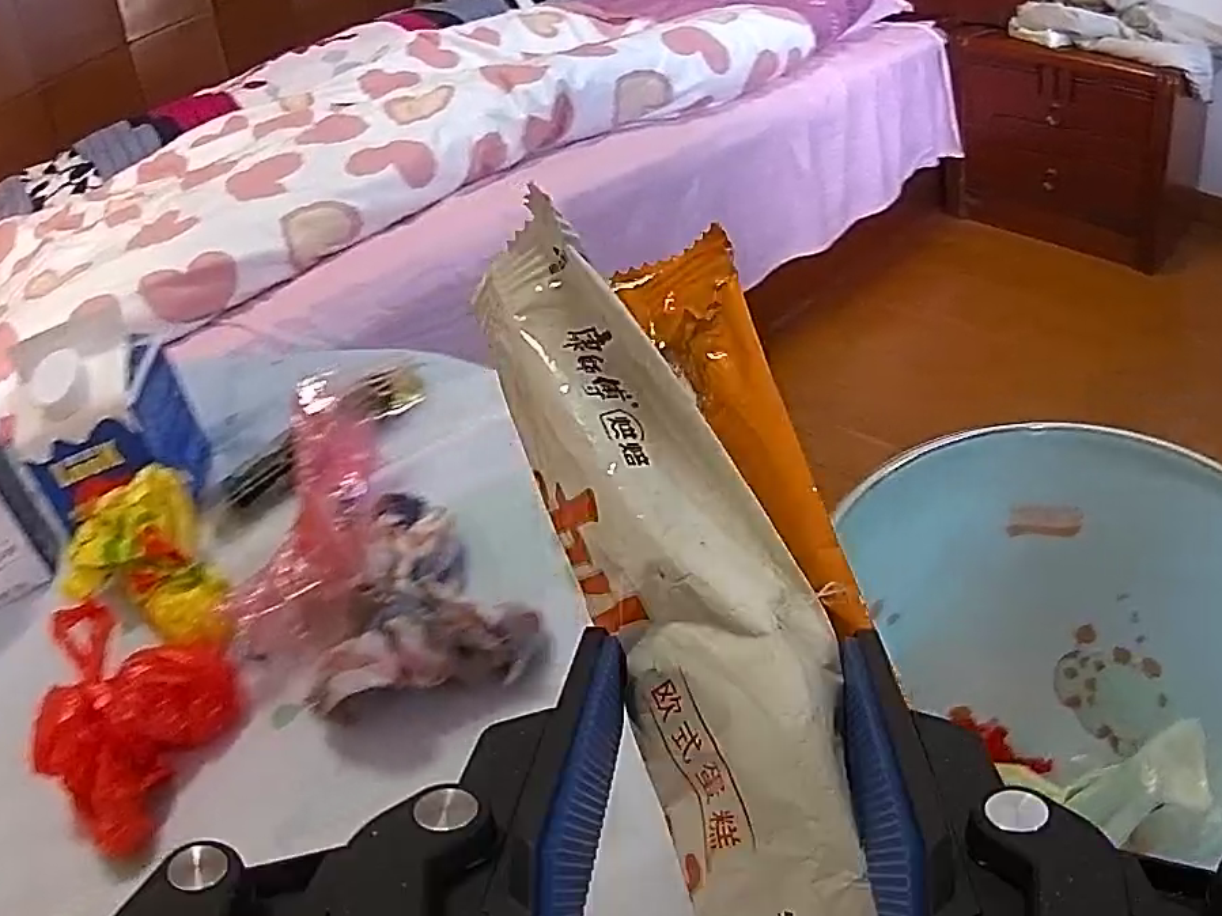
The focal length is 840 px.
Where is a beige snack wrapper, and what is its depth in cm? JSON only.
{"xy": [674, 589], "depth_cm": 11.2}
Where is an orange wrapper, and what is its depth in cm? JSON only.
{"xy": [729, 371], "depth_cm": 13.7}
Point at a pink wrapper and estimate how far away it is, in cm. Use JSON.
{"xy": [335, 507], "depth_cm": 28.7}
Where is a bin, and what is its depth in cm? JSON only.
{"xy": [946, 561], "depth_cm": 37.6}
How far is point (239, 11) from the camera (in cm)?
264.2
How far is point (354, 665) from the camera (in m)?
0.229
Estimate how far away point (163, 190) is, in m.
0.989
